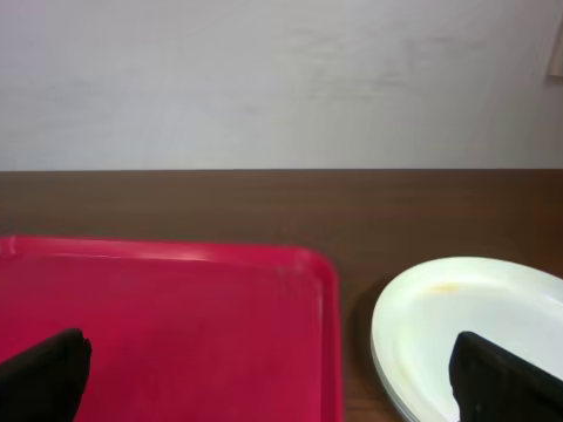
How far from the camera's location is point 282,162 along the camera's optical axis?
0.62 metres

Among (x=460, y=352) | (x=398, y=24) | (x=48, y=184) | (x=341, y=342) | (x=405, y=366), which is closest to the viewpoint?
(x=460, y=352)

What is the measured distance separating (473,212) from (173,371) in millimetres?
403

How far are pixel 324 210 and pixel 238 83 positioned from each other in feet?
0.76

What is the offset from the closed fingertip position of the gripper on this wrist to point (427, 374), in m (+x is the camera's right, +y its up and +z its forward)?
(0.108, -0.083, 0.181)

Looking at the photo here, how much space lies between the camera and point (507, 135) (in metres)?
0.58

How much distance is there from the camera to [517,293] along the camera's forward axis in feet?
1.10

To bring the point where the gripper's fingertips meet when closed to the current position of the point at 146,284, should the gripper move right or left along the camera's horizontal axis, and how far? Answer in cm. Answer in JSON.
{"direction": "left", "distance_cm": 13.2}

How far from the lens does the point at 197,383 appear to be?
0.28m

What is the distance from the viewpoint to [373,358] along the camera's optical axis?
0.27 metres

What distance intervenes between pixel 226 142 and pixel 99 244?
0.27 meters

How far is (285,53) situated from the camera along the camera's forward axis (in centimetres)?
53.9

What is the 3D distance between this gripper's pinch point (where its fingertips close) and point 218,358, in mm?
222

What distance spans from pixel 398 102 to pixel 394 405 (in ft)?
1.44

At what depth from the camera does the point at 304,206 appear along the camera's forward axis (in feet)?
1.68

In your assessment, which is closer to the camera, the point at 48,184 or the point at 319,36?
the point at 319,36

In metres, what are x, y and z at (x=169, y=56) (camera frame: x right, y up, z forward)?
(-0.165, 0.227, 0.551)

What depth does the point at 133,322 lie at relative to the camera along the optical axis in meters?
0.33

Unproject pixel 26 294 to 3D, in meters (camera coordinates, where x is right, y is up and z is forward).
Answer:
(-0.251, -0.082, 0.363)

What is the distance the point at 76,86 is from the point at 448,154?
590mm

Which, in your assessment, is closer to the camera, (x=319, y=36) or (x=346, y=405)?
(x=346, y=405)

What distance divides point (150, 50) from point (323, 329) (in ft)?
1.52

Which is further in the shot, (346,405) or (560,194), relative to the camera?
(560,194)

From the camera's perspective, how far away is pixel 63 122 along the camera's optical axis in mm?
607

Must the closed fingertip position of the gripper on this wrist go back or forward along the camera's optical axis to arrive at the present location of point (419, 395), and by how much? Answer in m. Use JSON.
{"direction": "forward", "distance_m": 0.166}

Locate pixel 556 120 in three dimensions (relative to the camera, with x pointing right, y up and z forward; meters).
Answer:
(0.402, 0.133, 0.566)

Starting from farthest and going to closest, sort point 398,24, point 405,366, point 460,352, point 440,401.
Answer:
point 398,24
point 405,366
point 440,401
point 460,352
